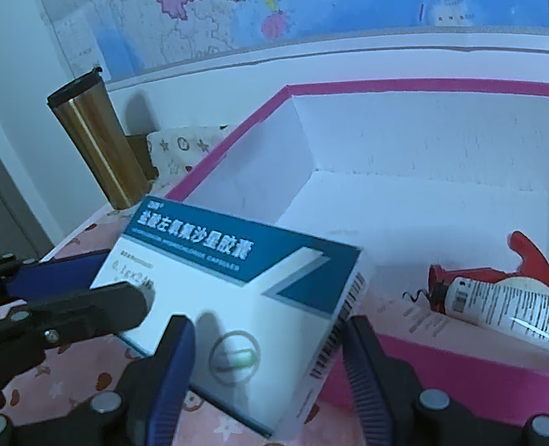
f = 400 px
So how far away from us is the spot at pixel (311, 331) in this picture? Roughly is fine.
11 centimeters
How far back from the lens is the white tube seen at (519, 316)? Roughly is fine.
18 centimeters
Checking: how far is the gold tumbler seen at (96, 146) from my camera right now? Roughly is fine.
49 centimeters
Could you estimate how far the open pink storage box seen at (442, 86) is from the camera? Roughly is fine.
29 centimeters
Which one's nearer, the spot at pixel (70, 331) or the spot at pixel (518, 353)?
the spot at pixel (70, 331)
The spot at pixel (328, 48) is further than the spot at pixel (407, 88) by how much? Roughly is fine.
6 centimeters
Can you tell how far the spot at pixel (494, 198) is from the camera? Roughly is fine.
31 centimeters
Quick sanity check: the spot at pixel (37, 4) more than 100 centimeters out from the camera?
no
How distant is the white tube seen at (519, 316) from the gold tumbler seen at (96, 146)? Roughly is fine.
51 centimeters
